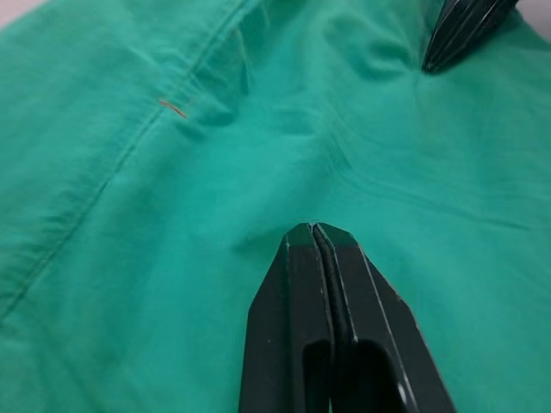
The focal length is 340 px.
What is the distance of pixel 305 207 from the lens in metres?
0.107

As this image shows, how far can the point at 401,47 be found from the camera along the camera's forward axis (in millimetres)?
153

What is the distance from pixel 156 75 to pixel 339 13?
0.085 m

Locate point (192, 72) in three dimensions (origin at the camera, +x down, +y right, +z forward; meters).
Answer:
(-0.047, -0.028, 0.120)

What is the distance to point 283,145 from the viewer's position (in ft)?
0.388

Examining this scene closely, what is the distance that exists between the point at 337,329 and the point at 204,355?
0.129ft

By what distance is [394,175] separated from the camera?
124mm

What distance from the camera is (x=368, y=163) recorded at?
0.124 meters

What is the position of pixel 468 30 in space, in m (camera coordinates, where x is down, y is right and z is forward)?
(-0.079, 0.088, 0.150)

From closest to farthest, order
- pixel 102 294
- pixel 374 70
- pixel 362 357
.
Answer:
pixel 362 357, pixel 102 294, pixel 374 70

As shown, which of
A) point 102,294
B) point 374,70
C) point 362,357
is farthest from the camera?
point 374,70

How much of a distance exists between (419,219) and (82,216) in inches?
4.10

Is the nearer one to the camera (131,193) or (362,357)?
(362,357)

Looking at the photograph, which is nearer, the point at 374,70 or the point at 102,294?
the point at 102,294

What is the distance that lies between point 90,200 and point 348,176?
3.21 inches

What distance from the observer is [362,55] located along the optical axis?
0.481 feet

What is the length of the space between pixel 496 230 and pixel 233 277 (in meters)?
0.091

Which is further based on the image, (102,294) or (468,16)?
(468,16)

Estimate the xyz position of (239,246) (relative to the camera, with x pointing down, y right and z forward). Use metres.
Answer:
(0.011, -0.009, 0.095)

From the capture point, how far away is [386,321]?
6.0 cm

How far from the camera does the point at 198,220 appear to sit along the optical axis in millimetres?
99

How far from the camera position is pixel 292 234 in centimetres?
8.1
